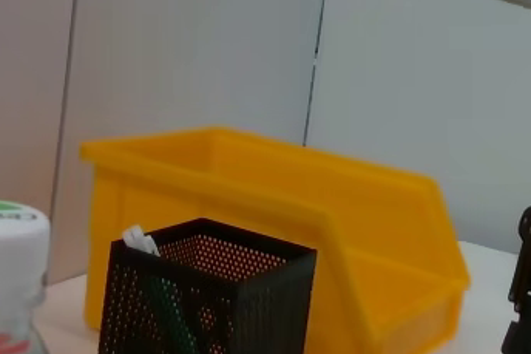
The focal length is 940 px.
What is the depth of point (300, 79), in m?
0.992
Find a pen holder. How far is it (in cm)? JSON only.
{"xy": [204, 319], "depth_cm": 41.0}
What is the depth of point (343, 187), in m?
0.639
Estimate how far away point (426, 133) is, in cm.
98.5
